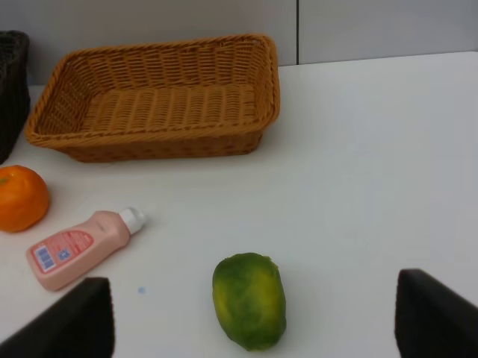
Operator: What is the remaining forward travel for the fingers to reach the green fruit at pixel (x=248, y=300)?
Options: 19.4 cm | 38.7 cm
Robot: 19.4 cm
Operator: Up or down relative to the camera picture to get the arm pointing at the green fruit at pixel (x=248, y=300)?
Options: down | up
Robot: down
